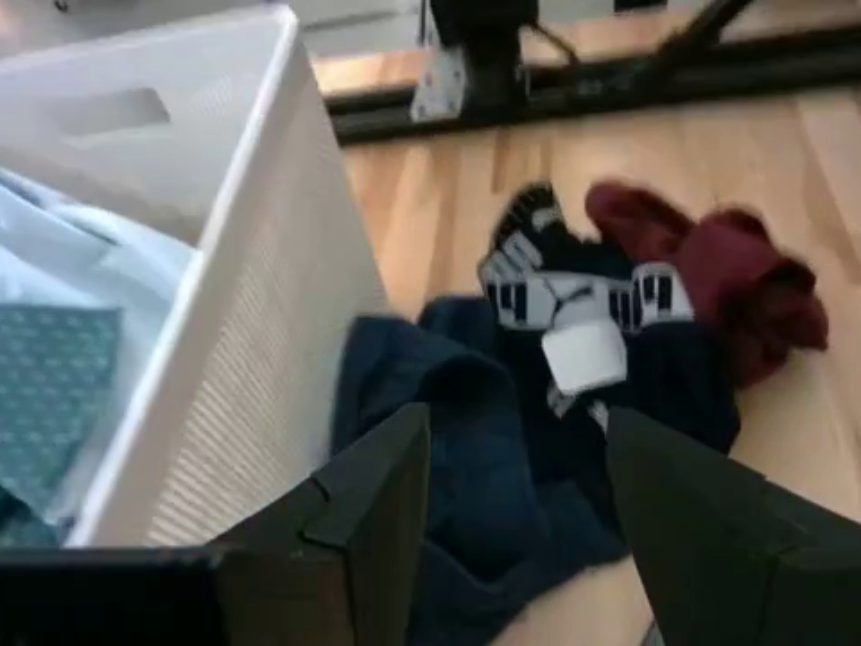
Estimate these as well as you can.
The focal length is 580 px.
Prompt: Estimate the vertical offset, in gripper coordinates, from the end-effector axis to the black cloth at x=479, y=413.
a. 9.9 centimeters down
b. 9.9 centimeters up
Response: a

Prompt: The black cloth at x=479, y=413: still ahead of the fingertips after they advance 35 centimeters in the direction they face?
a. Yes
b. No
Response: b

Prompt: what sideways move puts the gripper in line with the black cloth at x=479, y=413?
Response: 0.3 centimeters left.

